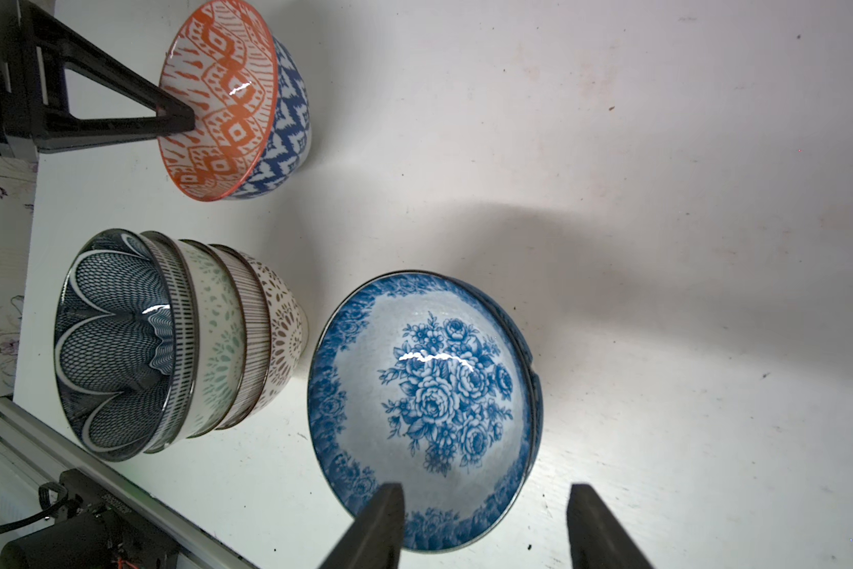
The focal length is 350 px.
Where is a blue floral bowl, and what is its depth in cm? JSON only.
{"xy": [425, 413], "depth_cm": 20.6}
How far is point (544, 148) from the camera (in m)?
0.21
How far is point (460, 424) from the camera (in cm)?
19.9
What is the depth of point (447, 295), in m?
0.17
